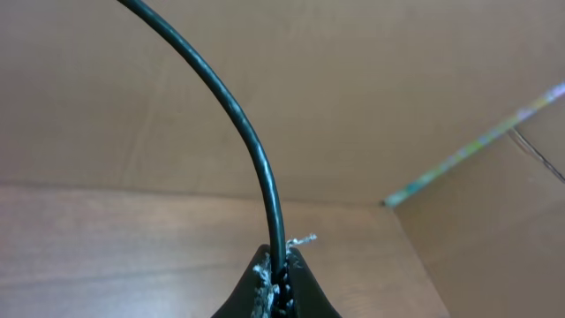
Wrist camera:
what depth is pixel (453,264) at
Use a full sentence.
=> The camera is separated from pixel (453,264) by 85.9 cm.
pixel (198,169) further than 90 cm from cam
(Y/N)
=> N.
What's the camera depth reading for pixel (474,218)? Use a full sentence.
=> Pixel (474,218) is at a depth of 82.9 cm.
